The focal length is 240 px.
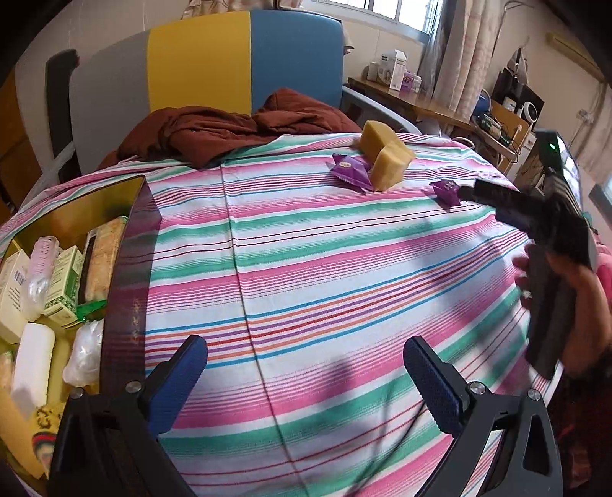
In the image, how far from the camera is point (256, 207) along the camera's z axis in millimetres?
239

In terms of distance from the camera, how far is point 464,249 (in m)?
0.244

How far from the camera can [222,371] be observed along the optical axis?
0.136 m

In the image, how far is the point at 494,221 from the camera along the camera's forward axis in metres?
0.296

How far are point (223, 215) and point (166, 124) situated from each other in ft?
0.661

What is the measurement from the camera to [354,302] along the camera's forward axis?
18.2cm

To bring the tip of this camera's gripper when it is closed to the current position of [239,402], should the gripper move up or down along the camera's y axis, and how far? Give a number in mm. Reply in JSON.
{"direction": "down", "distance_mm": 48}

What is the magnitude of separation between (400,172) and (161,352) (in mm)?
325

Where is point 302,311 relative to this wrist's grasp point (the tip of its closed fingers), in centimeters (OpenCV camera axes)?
(-0.1, -0.3, 4.2)

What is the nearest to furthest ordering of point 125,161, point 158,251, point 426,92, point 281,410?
1. point 281,410
2. point 158,251
3. point 125,161
4. point 426,92

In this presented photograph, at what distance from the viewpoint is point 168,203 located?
23.0cm

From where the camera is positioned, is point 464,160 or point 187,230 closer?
point 187,230

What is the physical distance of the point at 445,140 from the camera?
1.474 ft

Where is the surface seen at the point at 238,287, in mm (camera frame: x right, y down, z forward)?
(-51, 15, 178)

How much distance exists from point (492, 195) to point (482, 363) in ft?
0.493

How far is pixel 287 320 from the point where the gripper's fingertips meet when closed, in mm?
38

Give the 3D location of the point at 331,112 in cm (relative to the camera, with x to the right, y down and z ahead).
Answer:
(7.3, -42.0, 52.9)

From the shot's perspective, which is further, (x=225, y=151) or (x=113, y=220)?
(x=225, y=151)

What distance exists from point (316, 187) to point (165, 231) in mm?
180

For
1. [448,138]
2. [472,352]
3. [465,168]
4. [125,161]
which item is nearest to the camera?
[472,352]

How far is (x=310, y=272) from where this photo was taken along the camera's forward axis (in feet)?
0.637

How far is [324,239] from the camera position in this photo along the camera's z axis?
0.727 ft

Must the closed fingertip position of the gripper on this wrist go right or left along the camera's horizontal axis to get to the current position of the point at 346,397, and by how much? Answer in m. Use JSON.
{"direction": "right", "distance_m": 0.028}

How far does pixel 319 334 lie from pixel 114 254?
0.622ft

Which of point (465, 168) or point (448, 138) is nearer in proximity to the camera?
point (465, 168)

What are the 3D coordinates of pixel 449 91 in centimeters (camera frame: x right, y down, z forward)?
(88.8, -108.6, 92.0)

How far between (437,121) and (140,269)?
46.31 inches
